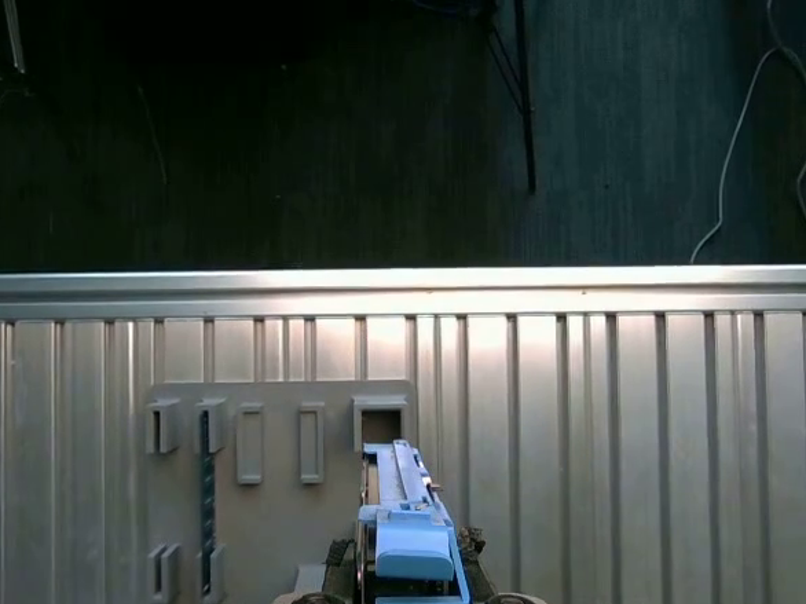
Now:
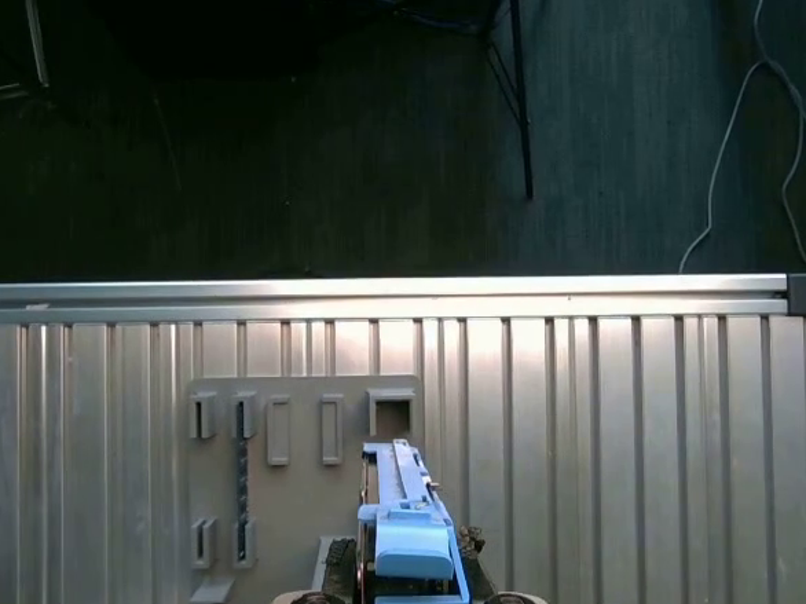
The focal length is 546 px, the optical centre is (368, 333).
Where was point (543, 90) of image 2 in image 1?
[547, 77]
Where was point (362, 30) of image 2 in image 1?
[356, 15]
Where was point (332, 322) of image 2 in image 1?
[312, 319]
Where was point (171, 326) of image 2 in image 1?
[128, 324]
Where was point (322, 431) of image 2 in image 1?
[300, 445]
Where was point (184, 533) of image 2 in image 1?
[142, 562]
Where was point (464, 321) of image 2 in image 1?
[463, 318]
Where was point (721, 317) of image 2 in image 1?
[757, 313]
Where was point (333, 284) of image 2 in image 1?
[314, 275]
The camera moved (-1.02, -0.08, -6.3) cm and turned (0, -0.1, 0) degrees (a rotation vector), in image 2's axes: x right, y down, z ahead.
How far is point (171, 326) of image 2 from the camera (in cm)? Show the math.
Match in image 1: (128, 324)
Lens distortion: small
With the camera's turn undone = (128, 324) rotated by (0, 0.1, 0) degrees = (129, 324)
Parallax in x = 129 - 171 = -42 px
Pixels from centre = 129 - 368 = -239 px
Depth = (focal length · move right - pixels from centre · move ahead) / parallax = (546 · (-1.02) - (-239) · (-6.3)) / (-42) = (-556.92 - 1505.7) / (-42) = -2062.62 / (-42) = 49.1 cm
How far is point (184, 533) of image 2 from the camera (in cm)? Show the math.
Match in image 1: (142, 562)
Lens distortion: small
With the camera's turn undone = (142, 562) rotated by (0, 0.1, 0) degrees = (143, 562)
Parallax in x = 143 - 184 = -41 px
Pixels from centre = 143 - 368 = -225 px
Depth = (focal length · move right - pixels from centre · move ahead) / parallax = (546 · (-1.02) - (-225) · (-6.3)) / (-41) = (-556.92 - 1417.5) / (-41) = -1974.42 / (-41) = 48.2 cm
